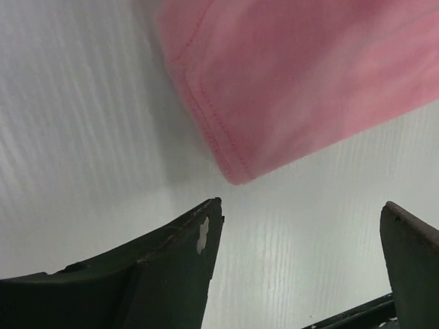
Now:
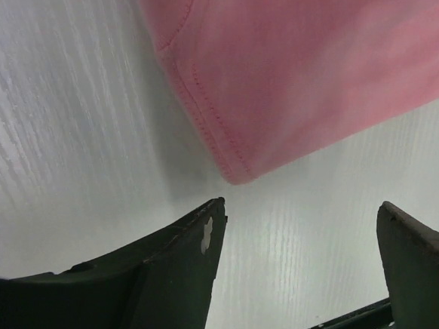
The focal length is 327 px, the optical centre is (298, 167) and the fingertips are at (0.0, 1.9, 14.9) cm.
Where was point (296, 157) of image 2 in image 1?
[292, 160]
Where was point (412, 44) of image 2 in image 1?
[395, 58]
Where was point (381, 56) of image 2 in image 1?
[367, 69]
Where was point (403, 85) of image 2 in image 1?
[387, 94]
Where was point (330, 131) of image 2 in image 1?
[323, 136]
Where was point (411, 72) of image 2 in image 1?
[394, 82]
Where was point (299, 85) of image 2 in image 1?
[293, 93]
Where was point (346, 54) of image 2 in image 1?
[336, 67]
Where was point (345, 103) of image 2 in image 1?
[337, 110]
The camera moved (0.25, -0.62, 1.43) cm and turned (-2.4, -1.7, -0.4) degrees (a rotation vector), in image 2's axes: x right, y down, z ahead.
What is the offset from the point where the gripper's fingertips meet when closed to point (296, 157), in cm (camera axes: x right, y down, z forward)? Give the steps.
Same point in image 1: (292, 160)
Lens distortion: small
Without the rotation = (292, 160) rotated by (2.4, 1.7, 0.4) degrees = (302, 146)
Disparity in y = 146 − 157 = -11 px
Pixels from centre = 146 − 167 = -21 px
Depth = (focal length × move down − pixels from centre × move ahead) / disparity = (327 × (-0.62) − (-21) × 1.43) / (-11) = (-202.74 − (-30.03)) / (-11) = -172.71 / (-11) = 15.7 cm
Right of the camera = (x − centre x) × depth / focal length = (296 − 298) × 15.7 / 327 = -0.1 cm
Down from the camera = (y − centre y) × depth / focal length = (157 − 167) × 15.7 / 327 = -0.5 cm
From the fingertips = (right, down, depth) − fingertips = (-0.1, -0.5, 15.7) − (0.0, 1.9, 14.9) = (-0.1, -2.4, 0.8) cm
Would the fingertips close on that exact spot? no
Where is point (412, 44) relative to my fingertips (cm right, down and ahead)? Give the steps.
Same point in image 1: (395, 58)
Lens distortion: small
Without the rotation = (395, 58) rotated by (2.4, 1.7, 0.4) degrees = (408, 42)
Disparity in x = 408 − 412 = -4 px, too small to triangulate
Depth ≈ 15.9 cm
Right of the camera = (x − centre x) × depth / focal length = (412 − 298) × 15.9 / 327 = 5.5 cm
Down from the camera = (y − centre y) × depth / focal length = (44 − 167) × 15.9 / 327 = -6.0 cm
From the fingertips = (right, down, depth) − fingertips = (5.5, -6.0, 15.9) − (0.0, 1.9, 14.9) = (5.5, -7.9, 1.0) cm
Would the fingertips close on that exact spot? no
